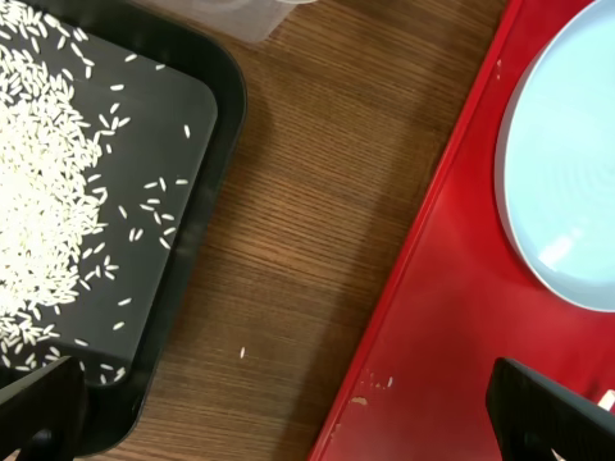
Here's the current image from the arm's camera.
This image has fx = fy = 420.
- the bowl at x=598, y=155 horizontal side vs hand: right
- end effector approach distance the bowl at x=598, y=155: 0.170 m
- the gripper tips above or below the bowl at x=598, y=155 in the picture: below
